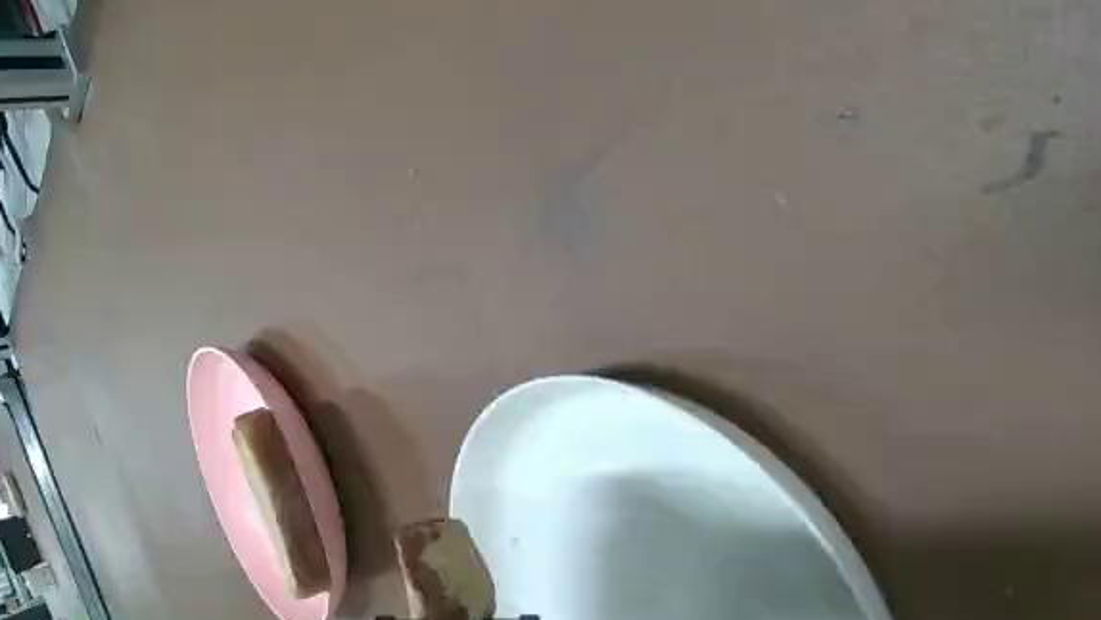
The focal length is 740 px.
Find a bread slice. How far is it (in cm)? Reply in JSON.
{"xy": [271, 471], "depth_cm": 37.3}
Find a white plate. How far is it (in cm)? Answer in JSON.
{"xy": [710, 607], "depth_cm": 23.2}
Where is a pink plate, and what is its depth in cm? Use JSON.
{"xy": [227, 400], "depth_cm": 51.5}
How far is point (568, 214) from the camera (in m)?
0.234
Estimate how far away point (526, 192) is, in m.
0.246
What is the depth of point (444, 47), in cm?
25.4
